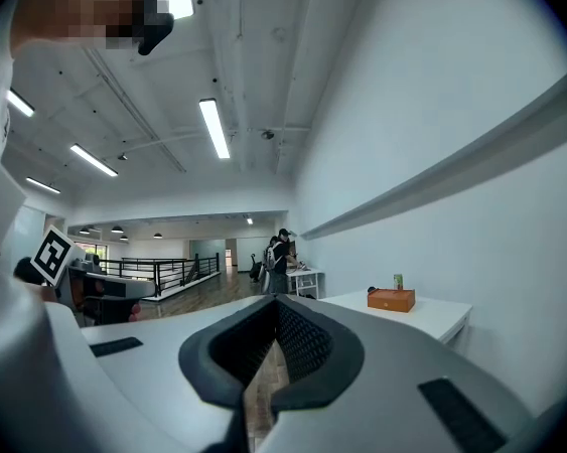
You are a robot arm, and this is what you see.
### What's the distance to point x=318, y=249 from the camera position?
It's roughly 273.4 centimeters from the lens.

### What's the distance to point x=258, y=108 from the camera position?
It's roughly 195.8 centimeters from the lens.

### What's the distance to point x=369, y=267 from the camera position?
It's roughly 139.6 centimeters from the lens.

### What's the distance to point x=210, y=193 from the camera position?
It's roughly 335.5 centimeters from the lens.

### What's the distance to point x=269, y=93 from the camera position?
It's roughly 171.0 centimeters from the lens.

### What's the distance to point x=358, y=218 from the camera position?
It's roughly 154.7 centimeters from the lens.

